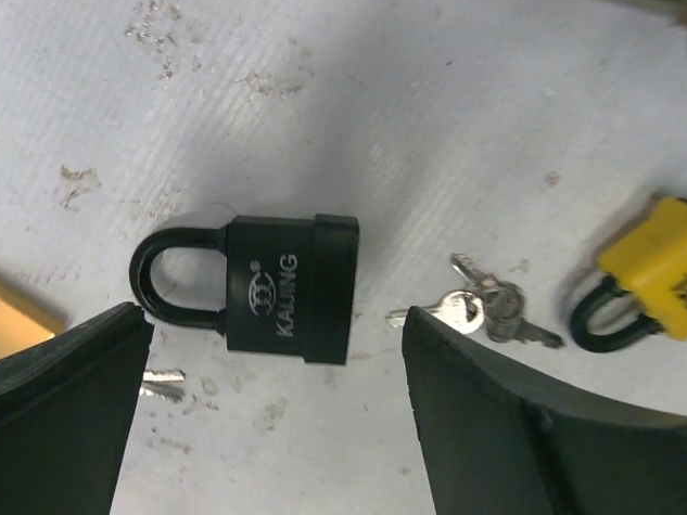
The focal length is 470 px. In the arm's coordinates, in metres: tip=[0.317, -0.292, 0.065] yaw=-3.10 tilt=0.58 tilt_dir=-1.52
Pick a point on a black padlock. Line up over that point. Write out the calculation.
Black padlock: pixel (291, 255)
Going straight down, the gripper lands at: (274, 287)
Gap right in the image ≈ 0.006 m
Gap up in the image ≈ 0.012 m
Image right, in the arm's axes = (cos(yaw), sin(yaw)) = (cos(-3.10), sin(-3.10)) = (-0.999, -0.042)
Image up, in the arm's axes = (-sin(yaw), cos(yaw)) = (0.042, -0.999)
Move = gap right × image right + gap up × image up = 0.006 × (-0.999, -0.042) + 0.012 × (0.042, -0.999) = (-0.005, -0.012) m
New position = tip + move = (0.317, -0.292) + (-0.005, -0.012) = (0.312, -0.304) m
Length of the move = √((-0.005)² + (-0.012)²) = 0.013 m
Lined up before moving (within 0.02 m)? 0.013 < 0.02, so yes
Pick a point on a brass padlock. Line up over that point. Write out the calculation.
Brass padlock: pixel (677, 262)
Going straight down, the gripper lands at: (274, 287)
Gap right in the image ≈ 0.144 m
Gap up in the image ≈ 0.011 m
Image right, in the arm's axes = (cos(yaw), sin(yaw)) = (cos(-3.10), sin(-3.10)) = (-0.999, -0.042)
Image up, in the arm's axes = (-sin(yaw), cos(yaw)) = (0.042, -0.999)
Move = gap right × image right + gap up × image up = 0.144 × (-0.999, -0.042) + 0.011 × (0.042, -0.999) = (-0.143, -0.017) m
New position = tip + move = (0.317, -0.292) + (-0.143, -0.017) = (0.174, -0.309) m
Length of the move = √((-0.143)² + (-0.017)²) = 0.144 m
Lined up before moving (within 0.02 m)? 0.144 ≥ 0.02, so no
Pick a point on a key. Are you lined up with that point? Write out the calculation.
Key: pixel (457, 309)
Going straight down, the gripper lands at: (274, 287)
Gap right in the image ≈ 0.077 m
Gap up in the image ≈ -0.019 m
Image right, in the arm's axes = (cos(yaw), sin(yaw)) = (cos(-3.10), sin(-3.10)) = (-0.999, -0.042)
Image up, in the arm's axes = (-sin(yaw), cos(yaw)) = (0.042, -0.999)
Move = gap right × image right + gap up × image up = 0.077 × (-0.999, -0.042) + (-0.019) × (0.042, -0.999) = (-0.078, 0.016) m
New position = tip + move = (0.317, -0.292) + (-0.078, 0.016) = (0.239, -0.276) m
Length of the move = √((-0.078)² + 0.016²) = 0.080 m
Lined up (within 0.02 m)? 0.080 ≥ 0.02, so no
